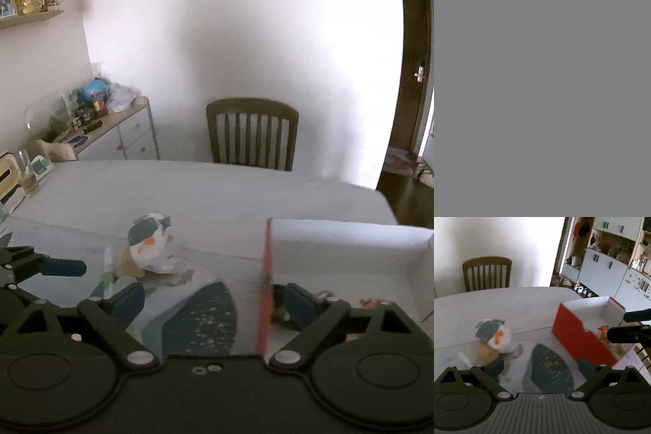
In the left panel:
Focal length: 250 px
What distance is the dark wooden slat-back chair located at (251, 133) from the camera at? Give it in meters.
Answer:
1.202 meters
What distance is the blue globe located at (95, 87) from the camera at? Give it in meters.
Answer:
1.081 meters
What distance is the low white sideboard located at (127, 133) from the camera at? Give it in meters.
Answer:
1.090 meters
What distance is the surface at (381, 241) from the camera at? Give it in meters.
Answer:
0.303 meters
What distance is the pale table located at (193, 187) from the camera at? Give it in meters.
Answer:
0.577 meters
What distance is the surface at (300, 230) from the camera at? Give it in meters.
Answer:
0.317 meters
